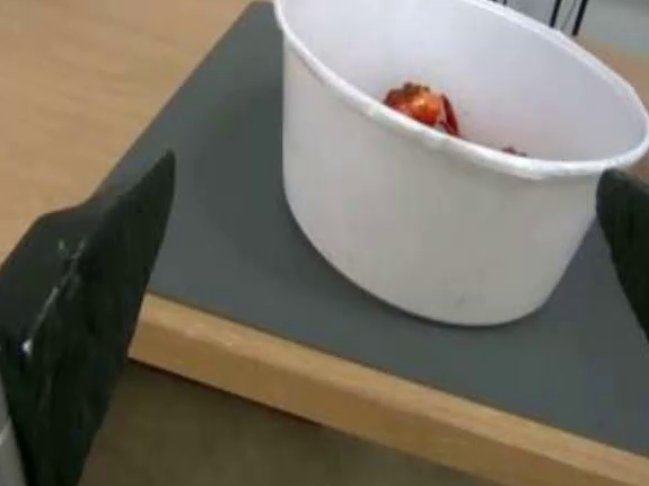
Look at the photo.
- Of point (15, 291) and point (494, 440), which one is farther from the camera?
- The more distant is point (494, 440).
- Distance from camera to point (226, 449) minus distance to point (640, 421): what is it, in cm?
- Approximately 92.8 cm.
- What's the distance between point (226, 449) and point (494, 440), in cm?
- That's roughly 102.7 cm.
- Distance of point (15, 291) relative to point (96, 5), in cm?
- Somewhere around 50.1 cm.
